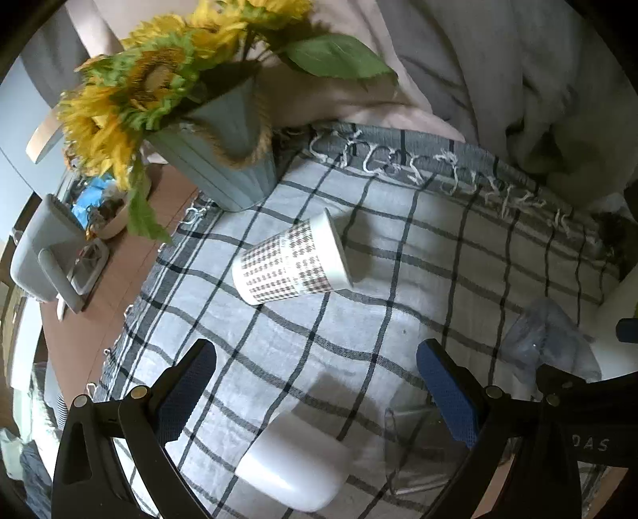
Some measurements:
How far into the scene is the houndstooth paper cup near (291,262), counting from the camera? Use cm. 18.8
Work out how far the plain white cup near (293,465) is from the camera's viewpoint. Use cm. 11.6
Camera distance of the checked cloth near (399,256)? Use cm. 23.5
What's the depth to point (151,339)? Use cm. 24.2
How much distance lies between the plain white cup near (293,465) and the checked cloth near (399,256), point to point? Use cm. 20.4
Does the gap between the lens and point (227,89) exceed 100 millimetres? Yes.
